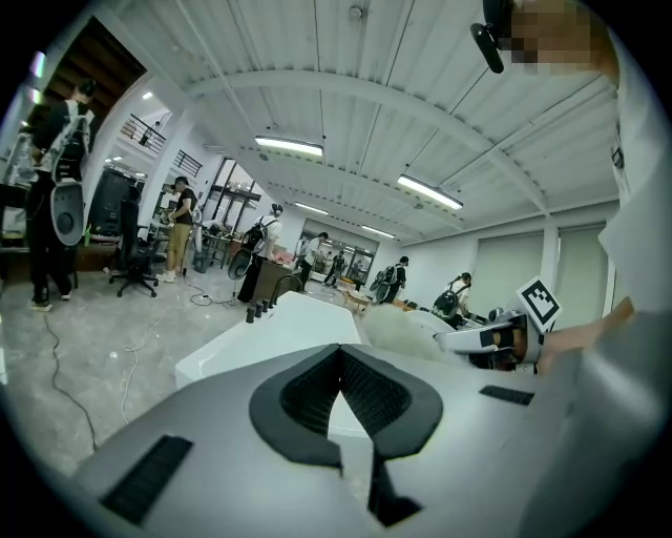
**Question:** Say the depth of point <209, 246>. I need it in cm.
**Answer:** Point <209, 246> sits about 283.5 cm away.

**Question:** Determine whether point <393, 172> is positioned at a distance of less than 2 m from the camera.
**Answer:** no

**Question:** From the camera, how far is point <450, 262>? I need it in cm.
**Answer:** Close to 350.7 cm.

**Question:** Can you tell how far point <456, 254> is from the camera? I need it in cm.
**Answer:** Approximately 339.8 cm.

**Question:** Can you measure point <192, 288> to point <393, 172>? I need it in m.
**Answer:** About 3.692 m.

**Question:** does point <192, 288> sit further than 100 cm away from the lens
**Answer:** yes

